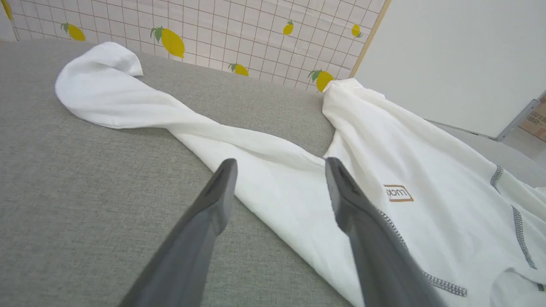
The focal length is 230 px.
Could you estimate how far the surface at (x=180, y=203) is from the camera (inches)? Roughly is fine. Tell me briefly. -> I'd estimate 7 in.
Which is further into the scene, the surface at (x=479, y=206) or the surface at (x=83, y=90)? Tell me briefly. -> The surface at (x=479, y=206) is more distant.
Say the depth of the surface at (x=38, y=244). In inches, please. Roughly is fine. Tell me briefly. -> It's 5 in away.
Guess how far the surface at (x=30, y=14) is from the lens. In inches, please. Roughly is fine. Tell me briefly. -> Somewhere near 28 in.
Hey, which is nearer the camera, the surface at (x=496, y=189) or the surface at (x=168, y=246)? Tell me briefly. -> I'd say the surface at (x=168, y=246).
